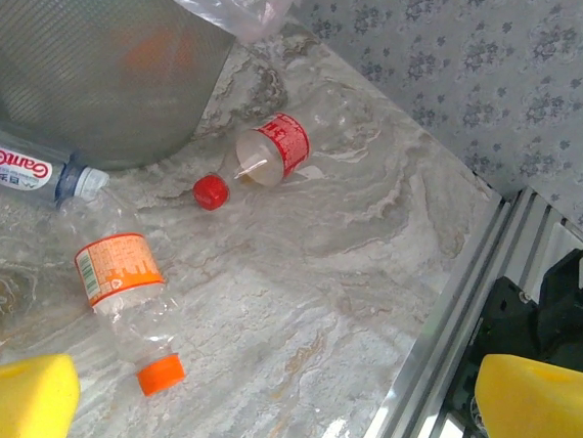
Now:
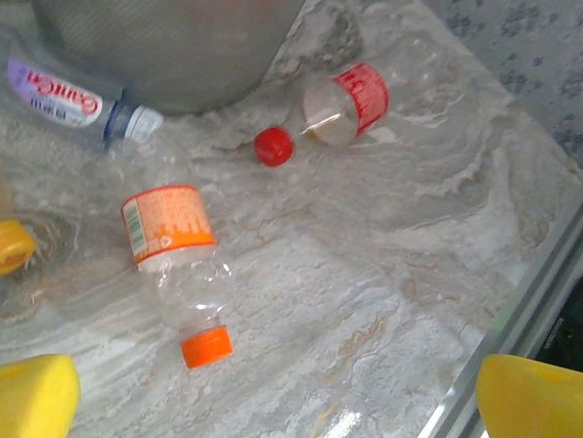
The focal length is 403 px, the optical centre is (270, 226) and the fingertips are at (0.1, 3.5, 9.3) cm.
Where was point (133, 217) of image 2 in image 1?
[86, 265]
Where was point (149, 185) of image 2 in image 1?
[99, 236]
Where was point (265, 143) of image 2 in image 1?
[202, 190]
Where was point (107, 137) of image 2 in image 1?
[59, 197]
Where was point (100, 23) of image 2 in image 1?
[41, 96]
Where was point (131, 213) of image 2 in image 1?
[84, 262]
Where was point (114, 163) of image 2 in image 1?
[65, 219]
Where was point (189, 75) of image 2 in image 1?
[128, 136]
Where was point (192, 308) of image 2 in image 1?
[145, 340]
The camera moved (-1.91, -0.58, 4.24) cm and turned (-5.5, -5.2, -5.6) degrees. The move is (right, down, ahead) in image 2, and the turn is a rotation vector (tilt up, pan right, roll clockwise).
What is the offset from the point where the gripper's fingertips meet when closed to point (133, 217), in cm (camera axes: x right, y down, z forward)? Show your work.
Same point in image 1: (86, 265)
Lens distortion: small
Without the rotation = (86, 265) rotated by (5.5, 5.2, 5.6) degrees = (128, 210)
Disparity in y = 210 - 217 = -7 px, too small to triangulate
Depth by eye ≈ 24.9 cm
Right of the camera = (x - centre x) * depth / focal length = (133 - 270) * 24.9 / 403 = -8.5 cm
Down from the camera = (y - centre y) * depth / focal length = (217 - 226) * 24.9 / 403 = -0.6 cm
From the fingertips = (right, down, depth) - fingertips = (-8.5, -0.6, 24.9) - (0.1, 3.5, 9.3) = (-8.6, -4.1, 15.6) cm
Would closing now pinch that exact spot? no
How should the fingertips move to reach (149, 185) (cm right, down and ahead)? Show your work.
Same point in image 1: (99, 236)
Lens distortion: small
Without the rotation = (99, 236) rotated by (5.5, 5.2, 5.6) degrees = (142, 183)
Disparity in x = 142 - 149 = -7 px, too small to triangulate
Depth by eye ≈ 25.8 cm
Right of the camera = (x - centre x) * depth / focal length = (149 - 270) * 25.8 / 403 = -7.7 cm
Down from the camera = (y - centre y) * depth / focal length = (185 - 226) * 25.8 / 403 = -2.6 cm
From the fingertips = (right, down, depth) - fingertips = (-7.7, -2.6, 25.8) - (0.1, 3.5, 9.3) = (-7.8, -6.1, 16.5) cm
Would closing now pinch that exact spot? no
